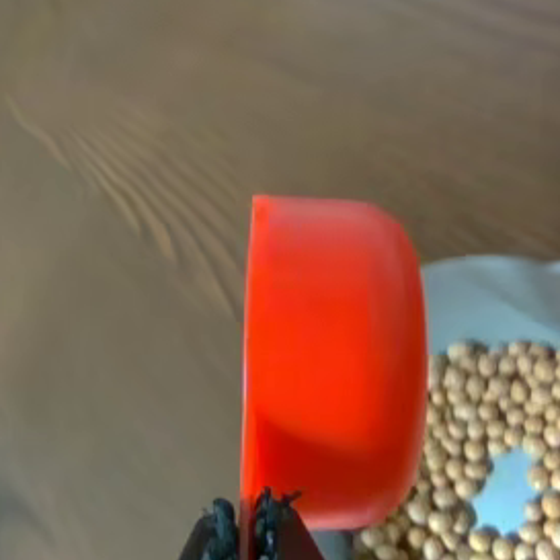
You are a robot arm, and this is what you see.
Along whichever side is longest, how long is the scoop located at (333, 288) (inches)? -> Around 2.2 inches
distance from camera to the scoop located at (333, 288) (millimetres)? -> Around 106 millimetres
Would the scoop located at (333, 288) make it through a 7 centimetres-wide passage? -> Yes
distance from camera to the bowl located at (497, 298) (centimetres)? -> Around 19.1 centimetres
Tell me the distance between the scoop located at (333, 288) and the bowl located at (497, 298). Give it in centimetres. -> Around 10.4 centimetres
